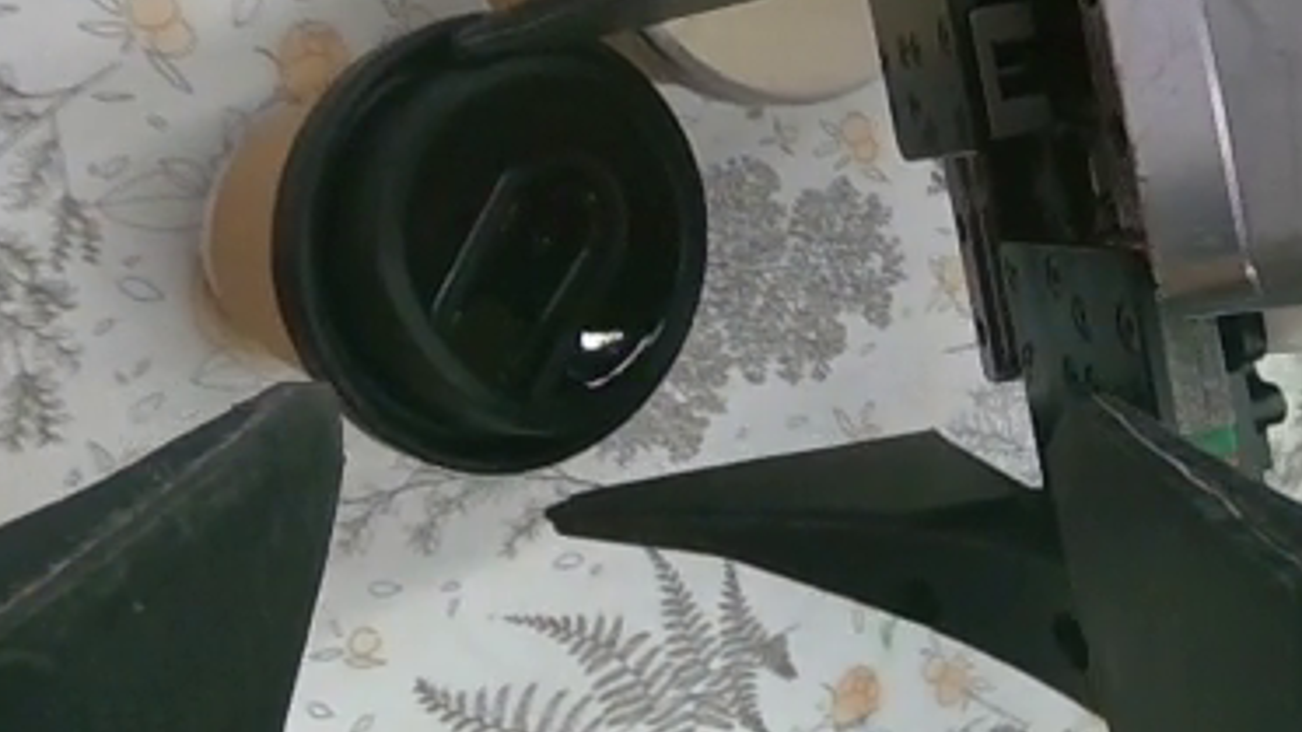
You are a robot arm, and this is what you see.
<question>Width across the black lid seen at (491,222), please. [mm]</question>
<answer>Approx. 83 mm.</answer>
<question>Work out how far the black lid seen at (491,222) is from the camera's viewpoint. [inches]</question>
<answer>Approx. 9.7 in.</answer>
